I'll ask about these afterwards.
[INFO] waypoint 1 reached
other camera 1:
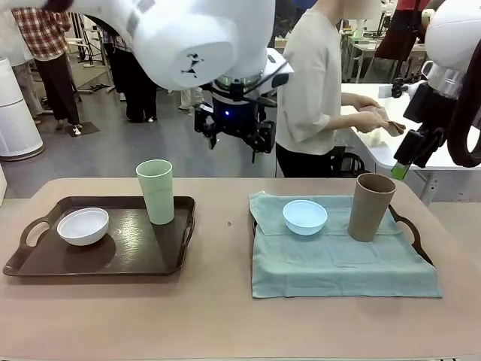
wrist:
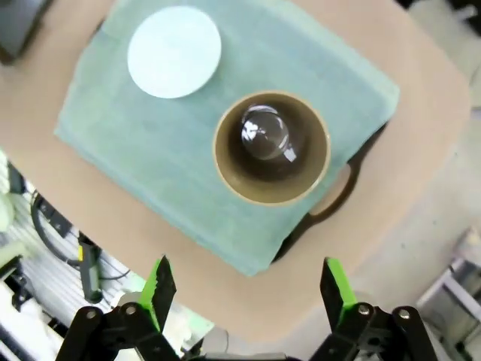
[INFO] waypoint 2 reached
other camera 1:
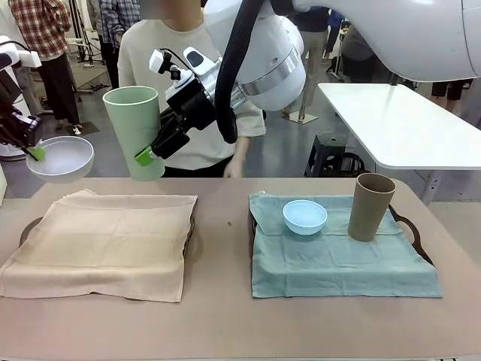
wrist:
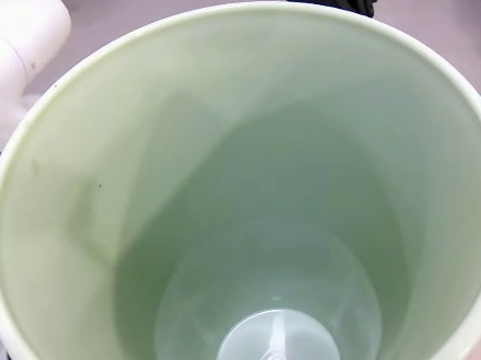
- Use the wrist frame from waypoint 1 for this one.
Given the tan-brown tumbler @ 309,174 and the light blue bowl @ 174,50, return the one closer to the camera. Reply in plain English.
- The tan-brown tumbler is nearer the lens.
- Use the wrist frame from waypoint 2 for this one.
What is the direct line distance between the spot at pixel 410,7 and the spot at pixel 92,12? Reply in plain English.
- Close to 95.0 inches.
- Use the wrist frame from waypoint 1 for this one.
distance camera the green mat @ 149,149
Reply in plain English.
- 14.1 inches or so.
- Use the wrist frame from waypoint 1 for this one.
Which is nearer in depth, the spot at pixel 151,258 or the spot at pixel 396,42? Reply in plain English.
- The spot at pixel 396,42 is closer to the camera.
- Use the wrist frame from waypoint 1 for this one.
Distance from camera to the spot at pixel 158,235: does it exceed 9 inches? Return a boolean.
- true
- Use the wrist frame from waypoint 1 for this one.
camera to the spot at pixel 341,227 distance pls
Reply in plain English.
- The spot at pixel 341,227 sits about 15.0 inches away.
